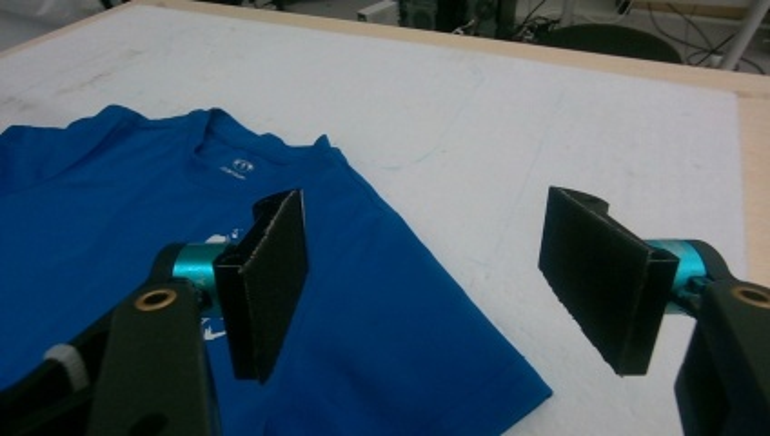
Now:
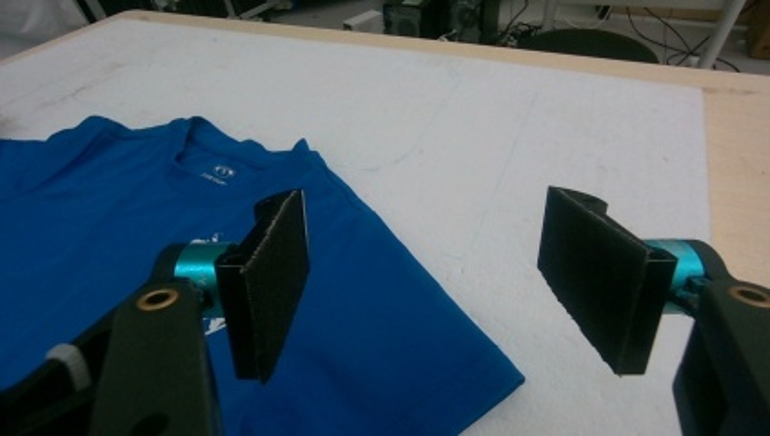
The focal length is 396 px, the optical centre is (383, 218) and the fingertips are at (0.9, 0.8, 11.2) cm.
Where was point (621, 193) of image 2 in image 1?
[652, 200]
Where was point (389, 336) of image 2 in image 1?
[412, 343]
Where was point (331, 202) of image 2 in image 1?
[352, 201]
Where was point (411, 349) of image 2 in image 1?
[435, 357]
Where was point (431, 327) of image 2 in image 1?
[455, 335]
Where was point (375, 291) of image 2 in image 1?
[397, 295]
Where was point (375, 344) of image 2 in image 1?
[397, 350]
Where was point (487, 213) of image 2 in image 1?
[512, 217]
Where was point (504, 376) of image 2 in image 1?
[531, 389]
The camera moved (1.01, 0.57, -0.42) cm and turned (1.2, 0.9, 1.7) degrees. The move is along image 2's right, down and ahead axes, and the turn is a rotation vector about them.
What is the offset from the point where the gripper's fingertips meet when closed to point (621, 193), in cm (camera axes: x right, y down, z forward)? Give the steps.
Match in image 1: (652, 200)
Lens distortion: small
With the camera's turn undone = (652, 200) rotated by (-1.2, -0.9, -1.7) degrees = (642, 201)
Parallax in x = 642 - 621 = 21 px
Pixels from centre = 642 - 383 = 259 px
Depth = (focal length * move right - pixels from centre * move ahead) / parallax = (396 * 1.01 - 259 * (-0.42)) / 21 = (399.96 - (-108.78)) / 21 = 508.74 / 21 = 24.2 cm
Right of the camera ~ 14.7 cm
Down from the camera ~ -1.6 cm
Offset = (right, down, depth) - fingertips = (14.7, -1.6, 24.2) - (0.9, 0.8, 11.2) = (13.8, -2.4, 13.0) cm
Is that point where the fingertips would close? no
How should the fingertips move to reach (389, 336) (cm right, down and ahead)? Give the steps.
Match in image 1: (412, 343)
Lens distortion: small
With the camera's turn undone = (412, 343) rotated by (-1.2, -0.9, -1.7) degrees = (410, 351)
Parallax in x = 410 - 389 = 21 px
Pixels from centre = 410 - 383 = 27 px
Depth = (focal length * move right - pixels from centre * move ahead) / parallax = (396 * 1.01 - 27 * (-0.42)) / 21 = (399.96 - (-11.34)) / 21 = 411.3 / 21 = 19.6 cm
Right of the camera = (x - centre x) * depth / focal length = (389 - 383) * 19.6 / 396 = 0.3 cm
Down from the camera = (y - centre y) * depth / focal length = (336 - 218) * 19.6 / 396 = 5.8 cm
Offset = (right, down, depth) - fingertips = (0.3, 5.8, 19.6) - (0.9, 0.8, 11.2) = (-0.6, 5.0, 8.4) cm
Is that point where the fingertips would close? no
